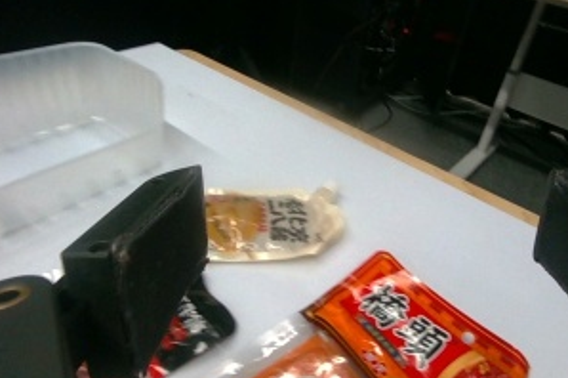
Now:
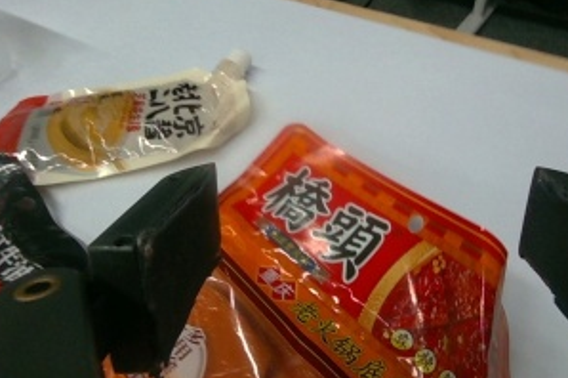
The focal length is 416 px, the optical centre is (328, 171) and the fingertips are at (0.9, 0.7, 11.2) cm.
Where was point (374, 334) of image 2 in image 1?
out of view
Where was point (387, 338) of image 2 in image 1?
out of view
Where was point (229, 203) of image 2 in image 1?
[337, 299]
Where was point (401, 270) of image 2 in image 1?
[456, 367]
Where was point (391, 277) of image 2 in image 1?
[450, 371]
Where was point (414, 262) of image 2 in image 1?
[466, 364]
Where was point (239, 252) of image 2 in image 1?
[348, 336]
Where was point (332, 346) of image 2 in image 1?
out of view
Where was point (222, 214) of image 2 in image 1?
[332, 307]
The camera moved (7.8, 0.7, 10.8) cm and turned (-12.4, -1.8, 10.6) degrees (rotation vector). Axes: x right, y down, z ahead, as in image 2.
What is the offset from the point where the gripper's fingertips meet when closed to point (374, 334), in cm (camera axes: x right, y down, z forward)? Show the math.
Match in image 1: out of view, so can't triangulate
Depth ≈ 16.1 cm
Right of the camera = (x − centre x) × depth / focal length = (374 − 328) × 16.1 / 416 = 1.8 cm
Down from the camera = (y − centre y) × depth / focal length = (334 − 171) × 16.1 / 416 = 6.3 cm
From the fingertips = (right, down, depth) − fingertips = (1.8, 6.3, 16.1) − (0.9, 0.7, 11.2) = (0.9, 5.6, 4.9) cm
Between the fingers? no
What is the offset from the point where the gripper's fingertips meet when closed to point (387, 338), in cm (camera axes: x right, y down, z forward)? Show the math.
Match in image 1: out of view, so can't triangulate
Depth ≈ 15.9 cm
Right of the camera = (x − centre x) × depth / focal length = (387 − 328) × 15.9 / 416 = 2.3 cm
Down from the camera = (y − centre y) × depth / focal length = (338 − 171) × 15.9 / 416 = 6.4 cm
From the fingertips = (right, down, depth) − fingertips = (2.3, 6.4, 15.9) − (0.9, 0.7, 11.2) = (1.4, 5.7, 4.7) cm
Between the fingers? no
